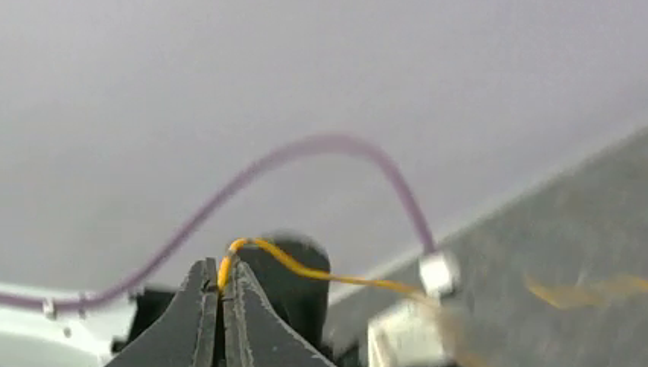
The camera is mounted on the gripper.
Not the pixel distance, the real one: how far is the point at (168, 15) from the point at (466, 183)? Approx. 43.6 centimeters
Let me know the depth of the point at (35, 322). Approx. 44.3 centimeters
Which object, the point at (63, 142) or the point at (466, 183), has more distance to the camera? The point at (466, 183)
